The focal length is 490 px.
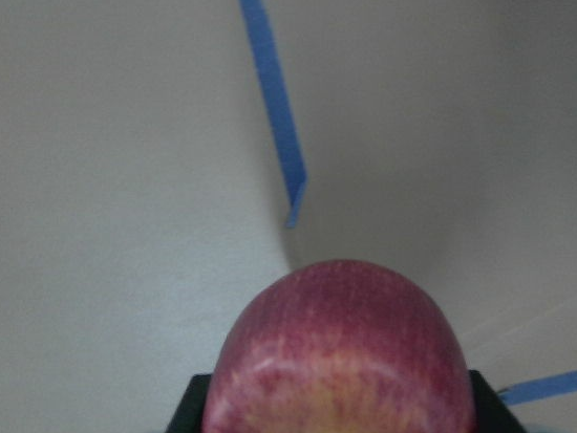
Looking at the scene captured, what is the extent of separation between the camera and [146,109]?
0.688 feet

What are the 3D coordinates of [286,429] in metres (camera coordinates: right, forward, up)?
(0.000, 0.120, -0.052)

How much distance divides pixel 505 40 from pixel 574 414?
173mm

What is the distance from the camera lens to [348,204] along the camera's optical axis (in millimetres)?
212

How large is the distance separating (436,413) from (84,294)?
0.171 meters

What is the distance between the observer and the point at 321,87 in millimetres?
204

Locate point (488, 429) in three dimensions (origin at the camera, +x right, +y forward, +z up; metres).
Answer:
(0.049, 0.119, -0.052)

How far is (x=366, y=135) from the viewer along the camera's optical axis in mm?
206

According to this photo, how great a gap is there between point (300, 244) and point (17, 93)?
13.9cm

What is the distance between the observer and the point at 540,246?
21.0cm

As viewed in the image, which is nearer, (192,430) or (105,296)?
(192,430)

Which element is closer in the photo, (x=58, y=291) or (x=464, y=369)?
(x=464, y=369)

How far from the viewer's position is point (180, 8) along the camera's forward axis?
20.1cm

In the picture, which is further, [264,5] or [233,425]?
[264,5]

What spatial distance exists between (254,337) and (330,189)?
9.8 centimetres

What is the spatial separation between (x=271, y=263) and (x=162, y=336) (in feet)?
0.206

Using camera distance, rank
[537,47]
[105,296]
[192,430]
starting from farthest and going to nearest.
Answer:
[105,296]
[537,47]
[192,430]

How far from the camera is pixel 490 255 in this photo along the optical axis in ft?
0.697

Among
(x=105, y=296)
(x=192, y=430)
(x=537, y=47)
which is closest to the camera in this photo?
(x=192, y=430)

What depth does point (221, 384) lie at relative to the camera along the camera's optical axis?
0.126 metres

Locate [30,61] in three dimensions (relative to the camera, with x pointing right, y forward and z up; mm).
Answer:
(-110, 209, 66)

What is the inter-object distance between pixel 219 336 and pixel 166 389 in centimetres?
3.9

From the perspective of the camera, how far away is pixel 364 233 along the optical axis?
0.703 feet
